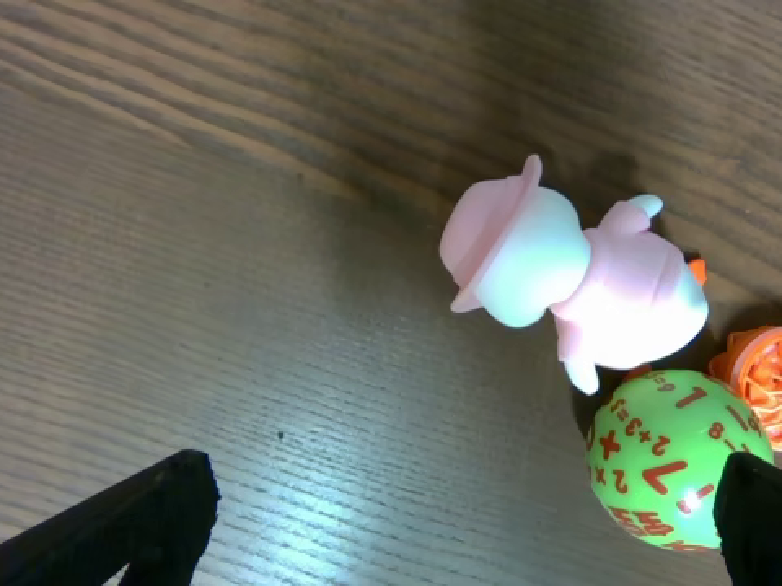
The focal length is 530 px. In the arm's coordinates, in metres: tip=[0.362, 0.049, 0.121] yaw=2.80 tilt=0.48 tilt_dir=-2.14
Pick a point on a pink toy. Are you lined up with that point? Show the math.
Pink toy: pixel (567, 287)
Spot straight below the gripper: (417, 376)
Offset right in the picture ≈ 0.050 m
Offset up in the picture ≈ 0.038 m
Picture right, in the arm's axes = (cos(yaw), sin(yaw)) = (cos(2.80), sin(2.80)) = (-0.942, 0.335)
Picture up, in the arm's axes = (-sin(yaw), cos(yaw)) = (-0.335, -0.942)
Move = offset right × picture right + offset up × picture up = 0.050 × (-0.942, 0.335) + 0.038 × (-0.335, -0.942) = (-0.060, -0.019) m
New position = tip + move = (0.362, 0.049) + (-0.060, -0.019) = (0.302, 0.030) m
Distance to move = √((-0.060)² + (-0.019)²) = 0.063 m
Lined up (within 0.02 m)? 0.063 ≥ 0.02, so no
